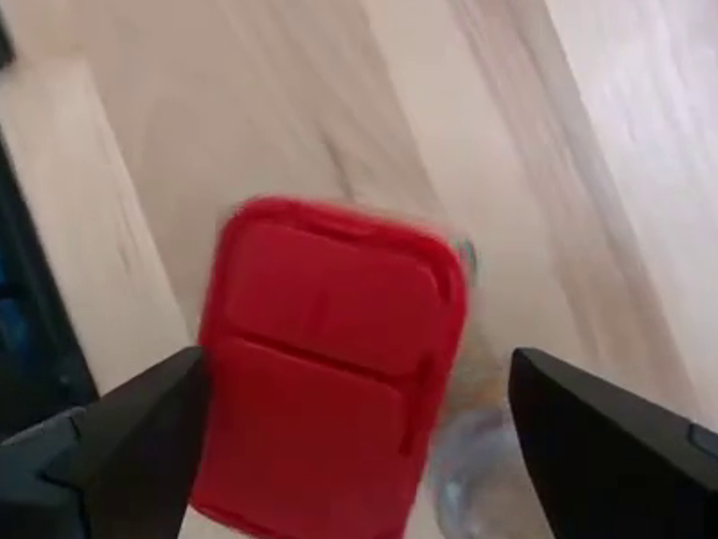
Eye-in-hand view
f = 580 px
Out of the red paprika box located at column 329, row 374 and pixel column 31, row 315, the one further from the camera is pixel column 31, row 315.
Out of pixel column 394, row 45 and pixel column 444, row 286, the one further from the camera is pixel column 394, row 45.
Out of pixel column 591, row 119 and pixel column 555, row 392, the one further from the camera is pixel column 591, row 119.
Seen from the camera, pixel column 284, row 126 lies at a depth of 18.4cm.
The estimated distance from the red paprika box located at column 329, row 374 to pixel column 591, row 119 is 11.2cm.
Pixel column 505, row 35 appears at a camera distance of 17.1cm.
